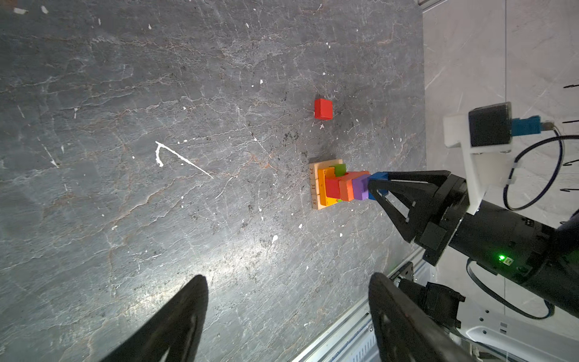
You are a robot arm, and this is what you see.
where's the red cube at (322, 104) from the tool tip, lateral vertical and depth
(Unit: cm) 6.2 cm to the right, 2.8 cm up, 29.3 cm forward
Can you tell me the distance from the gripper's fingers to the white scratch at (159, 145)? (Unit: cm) around 19.9 cm
